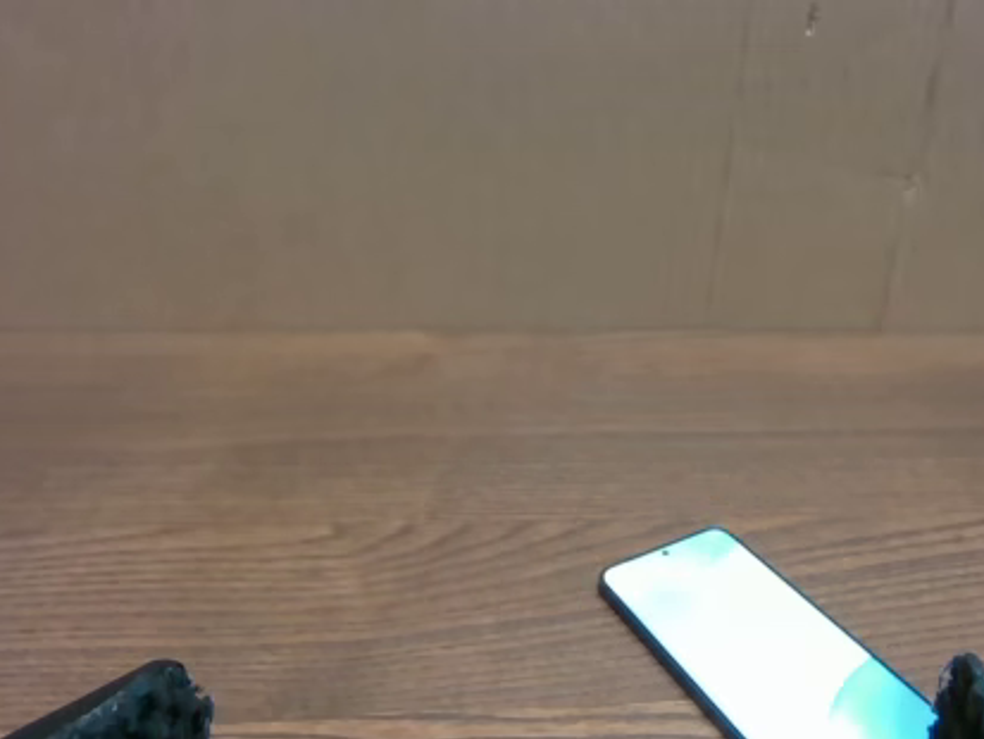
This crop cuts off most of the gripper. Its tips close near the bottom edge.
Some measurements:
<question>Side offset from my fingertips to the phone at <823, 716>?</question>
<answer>Right: 94 millimeters.</answer>
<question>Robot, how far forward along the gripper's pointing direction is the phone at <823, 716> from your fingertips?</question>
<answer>About 145 millimeters.</answer>
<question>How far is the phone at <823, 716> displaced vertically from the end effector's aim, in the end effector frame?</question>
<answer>Down: 155 millimeters.</answer>
